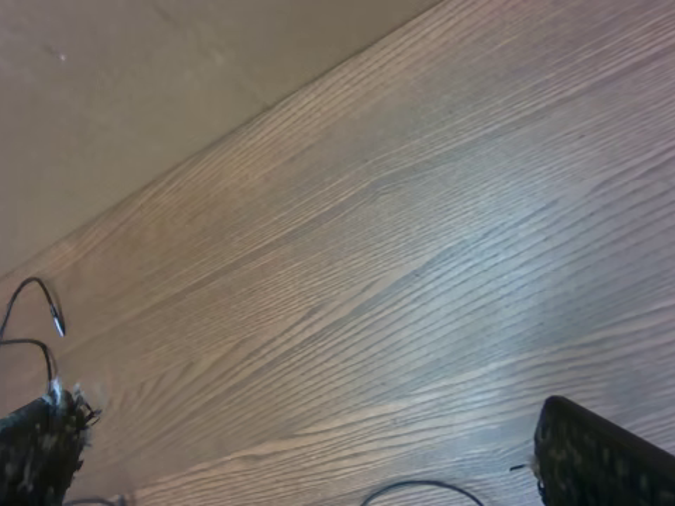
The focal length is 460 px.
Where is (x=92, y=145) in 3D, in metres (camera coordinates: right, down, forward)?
(-0.291, -0.128, 0.526)

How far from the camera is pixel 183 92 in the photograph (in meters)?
0.503

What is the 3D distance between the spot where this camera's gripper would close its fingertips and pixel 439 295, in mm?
392

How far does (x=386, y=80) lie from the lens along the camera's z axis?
0.526 m

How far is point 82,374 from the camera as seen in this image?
25.00 inches

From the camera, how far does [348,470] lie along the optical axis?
1.576 feet

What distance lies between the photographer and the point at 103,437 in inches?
23.82

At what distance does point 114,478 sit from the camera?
0.589m

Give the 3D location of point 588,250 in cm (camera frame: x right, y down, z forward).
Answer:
(23.0, -0.2, 42.8)

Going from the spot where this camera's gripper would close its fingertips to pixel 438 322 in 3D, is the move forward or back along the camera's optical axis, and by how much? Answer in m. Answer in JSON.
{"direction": "forward", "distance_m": 0.374}

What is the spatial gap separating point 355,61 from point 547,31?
0.678 feet

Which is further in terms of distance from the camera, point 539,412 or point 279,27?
point 279,27

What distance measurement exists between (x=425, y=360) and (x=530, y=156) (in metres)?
0.228

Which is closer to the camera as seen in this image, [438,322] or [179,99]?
[438,322]

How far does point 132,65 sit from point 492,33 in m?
0.375

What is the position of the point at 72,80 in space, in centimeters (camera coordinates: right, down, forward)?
(-26.0, -16.9, 43.3)

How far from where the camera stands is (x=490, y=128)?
476mm

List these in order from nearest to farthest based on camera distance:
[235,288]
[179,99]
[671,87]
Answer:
[671,87]
[179,99]
[235,288]

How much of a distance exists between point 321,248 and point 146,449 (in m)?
0.348

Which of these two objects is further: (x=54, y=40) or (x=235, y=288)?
(x=235, y=288)

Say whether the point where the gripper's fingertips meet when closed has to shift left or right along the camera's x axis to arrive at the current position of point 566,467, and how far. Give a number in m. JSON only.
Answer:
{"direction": "right", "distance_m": 0.047}

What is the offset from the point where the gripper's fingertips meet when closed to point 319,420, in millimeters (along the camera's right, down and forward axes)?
(-15, 149, 404)

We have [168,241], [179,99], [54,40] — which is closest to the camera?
[54,40]

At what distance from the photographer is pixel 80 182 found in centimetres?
57.8

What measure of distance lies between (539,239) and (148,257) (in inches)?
19.18

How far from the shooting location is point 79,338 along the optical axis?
0.646 metres

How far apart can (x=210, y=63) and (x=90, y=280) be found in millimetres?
374
